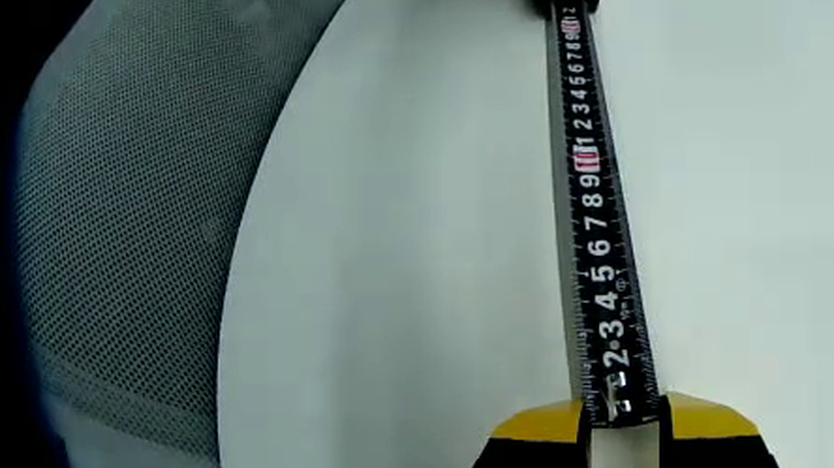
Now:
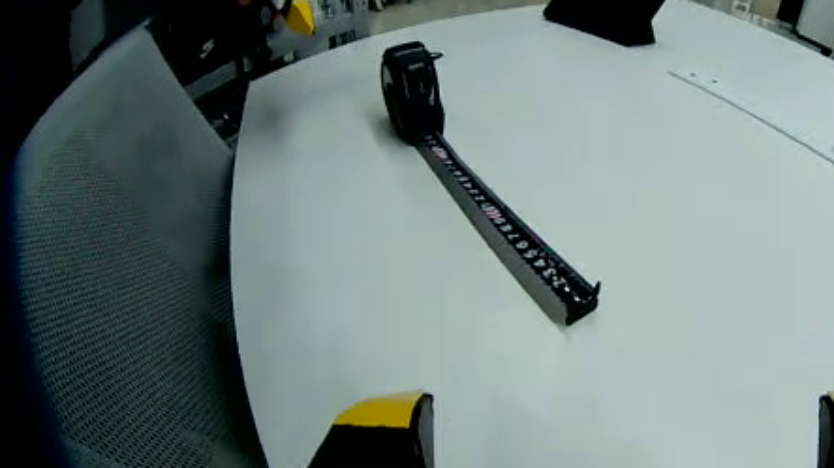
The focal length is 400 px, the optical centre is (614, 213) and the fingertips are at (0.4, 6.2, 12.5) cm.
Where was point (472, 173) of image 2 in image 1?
[596, 70]
